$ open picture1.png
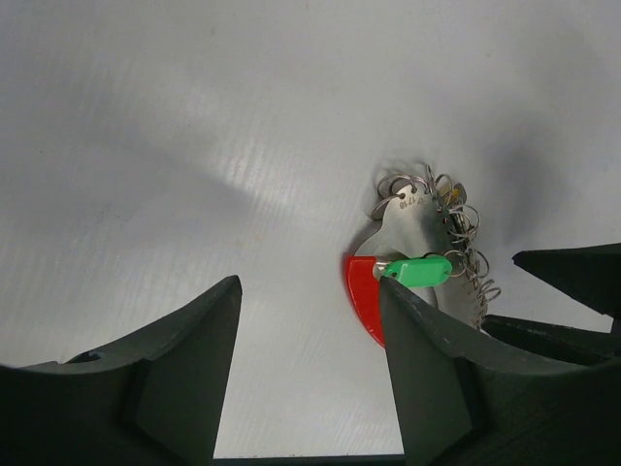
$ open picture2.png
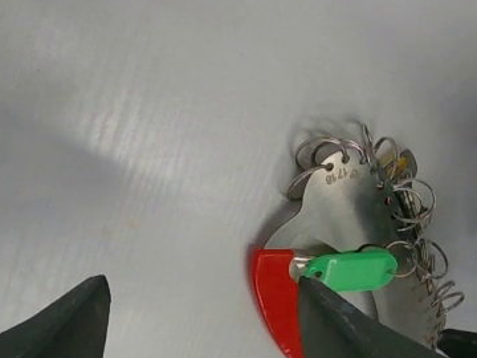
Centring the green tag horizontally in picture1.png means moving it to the left.
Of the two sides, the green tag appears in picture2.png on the right.
